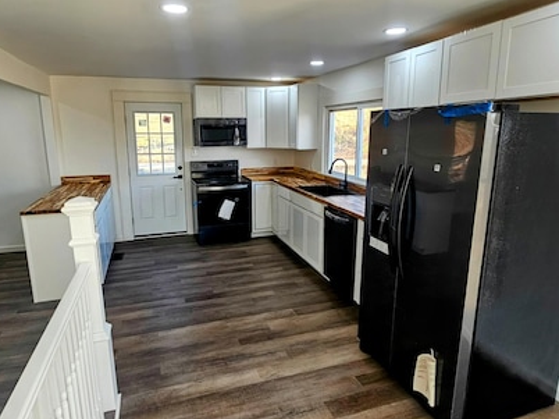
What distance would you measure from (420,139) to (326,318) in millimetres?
1788

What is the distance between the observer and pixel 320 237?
3.77 meters

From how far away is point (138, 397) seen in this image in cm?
225

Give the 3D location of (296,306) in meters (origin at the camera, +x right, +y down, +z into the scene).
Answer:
(0.15, 0.88, 3.36)

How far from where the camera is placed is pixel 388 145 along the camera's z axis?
7.57ft

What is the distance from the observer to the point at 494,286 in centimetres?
187

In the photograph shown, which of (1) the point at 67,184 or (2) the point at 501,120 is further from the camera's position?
(1) the point at 67,184

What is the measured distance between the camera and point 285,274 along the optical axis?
404 cm

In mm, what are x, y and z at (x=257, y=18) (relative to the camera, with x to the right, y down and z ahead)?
(-145, -1241, 2315)

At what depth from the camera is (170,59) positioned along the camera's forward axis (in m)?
3.59

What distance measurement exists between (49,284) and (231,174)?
9.07 feet

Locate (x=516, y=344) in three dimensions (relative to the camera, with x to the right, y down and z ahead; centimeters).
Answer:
(128, 73, 203)

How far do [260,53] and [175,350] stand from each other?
266 centimetres

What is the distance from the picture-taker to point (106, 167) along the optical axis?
4967 millimetres

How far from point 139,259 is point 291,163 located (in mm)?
2716

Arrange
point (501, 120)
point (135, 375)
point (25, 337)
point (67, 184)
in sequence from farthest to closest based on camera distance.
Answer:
point (67, 184), point (25, 337), point (135, 375), point (501, 120)

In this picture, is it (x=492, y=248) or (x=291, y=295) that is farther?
(x=291, y=295)

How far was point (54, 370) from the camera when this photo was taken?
1.17m

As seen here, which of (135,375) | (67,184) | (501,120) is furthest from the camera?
(67,184)

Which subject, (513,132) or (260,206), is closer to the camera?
(513,132)

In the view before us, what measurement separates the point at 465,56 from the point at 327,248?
2.03 m

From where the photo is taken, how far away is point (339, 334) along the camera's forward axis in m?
2.94

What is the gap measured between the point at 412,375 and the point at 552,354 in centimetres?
82
